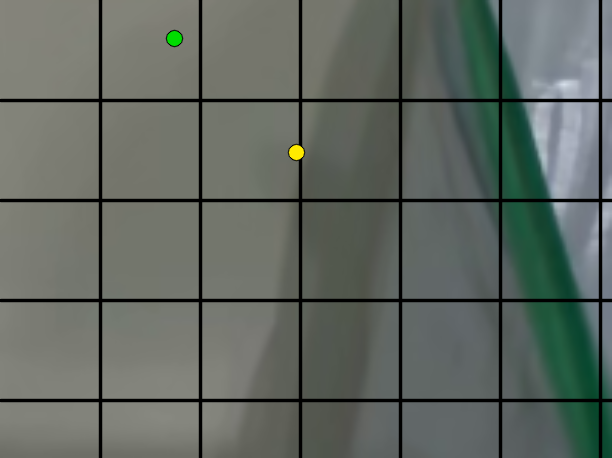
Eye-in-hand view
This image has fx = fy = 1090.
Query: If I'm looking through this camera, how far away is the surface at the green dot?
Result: It's 10.2 inches away.
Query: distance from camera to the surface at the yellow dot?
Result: It's 10.2 inches away.
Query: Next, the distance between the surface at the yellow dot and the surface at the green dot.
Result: It's about 1.5 inches.
